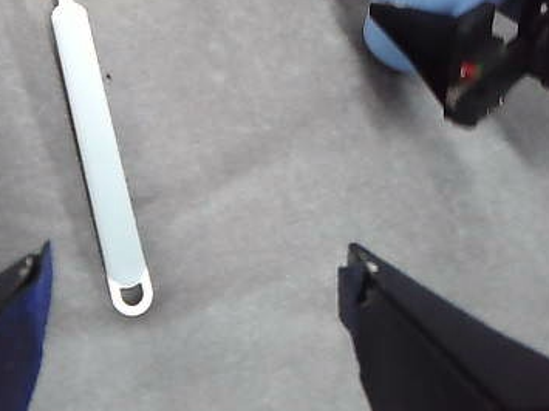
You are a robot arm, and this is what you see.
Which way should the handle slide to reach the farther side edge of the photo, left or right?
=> right
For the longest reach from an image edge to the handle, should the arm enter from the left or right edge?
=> right
